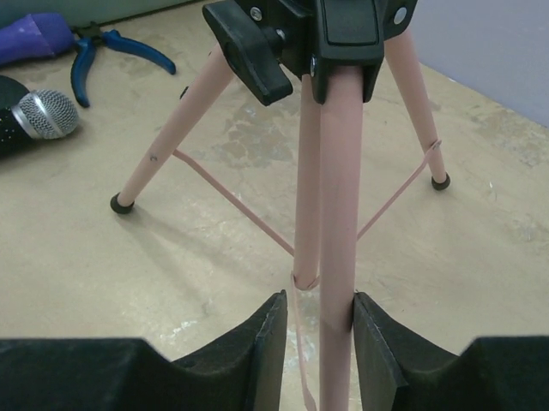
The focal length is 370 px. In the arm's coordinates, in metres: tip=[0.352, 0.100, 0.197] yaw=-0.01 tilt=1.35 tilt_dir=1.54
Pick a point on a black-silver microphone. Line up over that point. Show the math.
Black-silver microphone: pixel (41, 119)
Going straight down, the gripper lands at: (319, 301)
Offset right in the image ≈ -0.269 m
Offset up in the image ≈ 0.237 m
Image right, in the arm's axes = (cos(yaw), sin(yaw)) = (cos(-0.01), sin(-0.01)) = (1.000, -0.010)
Image up, in the arm's axes = (-sin(yaw), cos(yaw)) = (0.010, 1.000)
Move = offset right × image right + offset up × image up = -0.269 × (1.000, -0.010) + 0.237 × (0.010, 1.000) = (-0.267, 0.240) m
Goal = tip + move = (0.352, 0.100) + (-0.267, 0.240) = (0.085, 0.340) m
Length of the move = √((-0.267)² + 0.240²) = 0.359 m
Lined up to begin with (within 0.02 m)? 0.359 ≥ 0.02, so no
